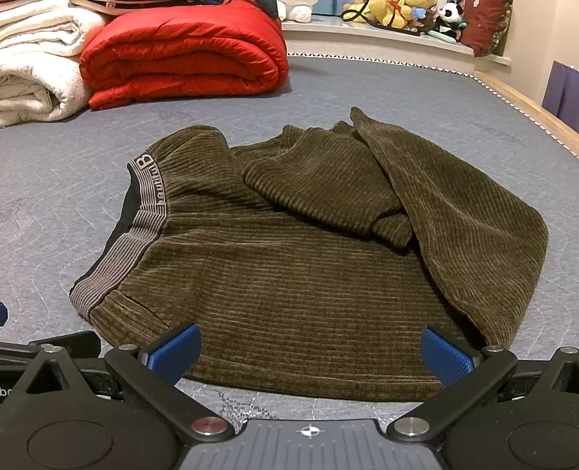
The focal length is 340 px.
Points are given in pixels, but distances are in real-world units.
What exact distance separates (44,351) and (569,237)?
1.981 ft

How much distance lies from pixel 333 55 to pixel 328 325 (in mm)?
1327

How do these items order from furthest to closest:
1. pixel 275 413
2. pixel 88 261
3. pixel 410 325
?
pixel 88 261 > pixel 410 325 > pixel 275 413

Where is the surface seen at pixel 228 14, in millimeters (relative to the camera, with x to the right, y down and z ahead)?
(-178, -614, 794)

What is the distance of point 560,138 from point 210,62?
1.048 m

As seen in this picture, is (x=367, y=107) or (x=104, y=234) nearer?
(x=104, y=234)

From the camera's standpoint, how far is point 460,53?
125.0 cm

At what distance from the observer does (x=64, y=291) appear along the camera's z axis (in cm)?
31.8

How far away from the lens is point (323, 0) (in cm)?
162.5

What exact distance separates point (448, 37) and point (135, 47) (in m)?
1.361

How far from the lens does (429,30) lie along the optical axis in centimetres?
134.0

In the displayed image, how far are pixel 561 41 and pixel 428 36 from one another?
2.126 ft

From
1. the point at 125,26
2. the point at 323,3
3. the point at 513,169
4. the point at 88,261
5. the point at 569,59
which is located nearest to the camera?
the point at 88,261

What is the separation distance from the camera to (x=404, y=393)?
23.7 centimetres

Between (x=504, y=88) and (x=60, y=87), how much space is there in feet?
5.012

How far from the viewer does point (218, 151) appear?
400 millimetres

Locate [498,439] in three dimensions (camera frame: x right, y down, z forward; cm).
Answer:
(3.7, 3.7, 4.4)

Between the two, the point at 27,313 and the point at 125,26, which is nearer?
the point at 27,313

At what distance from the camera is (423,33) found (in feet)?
4.429

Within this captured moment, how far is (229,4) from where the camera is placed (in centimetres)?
85.3

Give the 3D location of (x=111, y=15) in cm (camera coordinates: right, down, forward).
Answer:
(-57.9, -70.3, 80.9)

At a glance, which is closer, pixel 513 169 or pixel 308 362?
pixel 308 362

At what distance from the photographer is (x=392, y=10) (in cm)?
129.1
